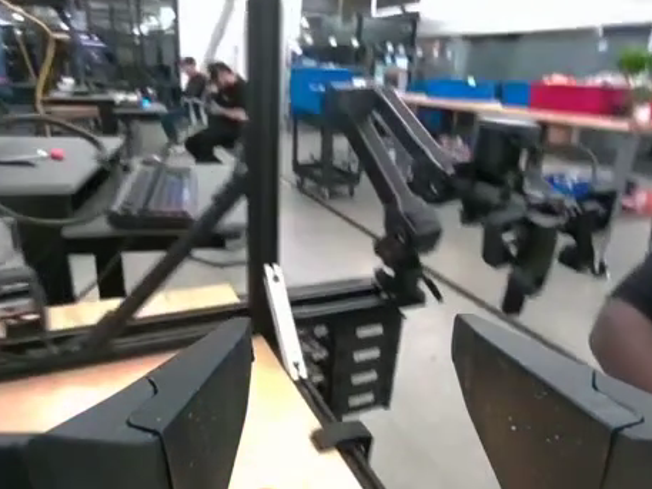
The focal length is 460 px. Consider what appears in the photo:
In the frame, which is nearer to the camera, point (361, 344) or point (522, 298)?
point (522, 298)

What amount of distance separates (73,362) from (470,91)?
3.911 m

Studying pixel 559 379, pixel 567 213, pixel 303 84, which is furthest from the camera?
pixel 303 84

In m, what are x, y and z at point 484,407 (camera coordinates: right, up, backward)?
(0.031, -0.032, -0.092)

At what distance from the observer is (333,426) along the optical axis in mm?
473

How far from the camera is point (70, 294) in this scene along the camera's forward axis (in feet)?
2.648

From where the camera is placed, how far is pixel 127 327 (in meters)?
0.604

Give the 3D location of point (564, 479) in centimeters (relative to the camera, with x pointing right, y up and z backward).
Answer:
(3.5, -3.5, -6.9)

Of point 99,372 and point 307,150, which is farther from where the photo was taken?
point 307,150

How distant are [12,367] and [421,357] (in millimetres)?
1827

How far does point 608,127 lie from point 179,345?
9.526ft

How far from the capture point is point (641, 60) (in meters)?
2.725

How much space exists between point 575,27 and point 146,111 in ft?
12.667

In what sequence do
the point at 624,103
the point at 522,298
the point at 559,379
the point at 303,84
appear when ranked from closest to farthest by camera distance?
the point at 559,379
the point at 522,298
the point at 624,103
the point at 303,84

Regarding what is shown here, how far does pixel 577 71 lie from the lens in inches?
172.45

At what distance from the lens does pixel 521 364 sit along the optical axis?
0.260 feet

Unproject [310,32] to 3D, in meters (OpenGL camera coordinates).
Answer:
(-0.166, 2.163, -4.707)

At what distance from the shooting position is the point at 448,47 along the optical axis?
494.8 cm

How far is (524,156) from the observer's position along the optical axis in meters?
0.595

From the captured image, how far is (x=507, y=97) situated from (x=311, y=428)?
3.616 meters

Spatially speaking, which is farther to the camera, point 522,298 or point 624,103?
point 624,103

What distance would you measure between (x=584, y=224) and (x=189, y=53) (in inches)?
181.04

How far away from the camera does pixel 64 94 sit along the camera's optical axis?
115.93 inches
